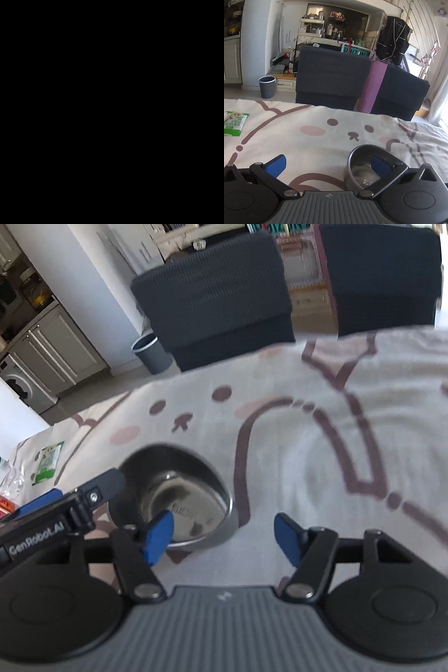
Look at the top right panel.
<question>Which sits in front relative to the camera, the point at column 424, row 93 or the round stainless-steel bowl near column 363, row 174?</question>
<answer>The round stainless-steel bowl near column 363, row 174.</answer>
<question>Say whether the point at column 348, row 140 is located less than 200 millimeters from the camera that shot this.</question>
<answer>No.</answer>
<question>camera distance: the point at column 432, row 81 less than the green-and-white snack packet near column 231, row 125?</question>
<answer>No.</answer>
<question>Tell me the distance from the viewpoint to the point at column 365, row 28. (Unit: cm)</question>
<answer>181.0 centimeters.</answer>
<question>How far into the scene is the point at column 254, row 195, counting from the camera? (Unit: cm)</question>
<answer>4.4 centimeters.</answer>
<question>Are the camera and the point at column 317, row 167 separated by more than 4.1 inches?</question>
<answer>Yes.</answer>
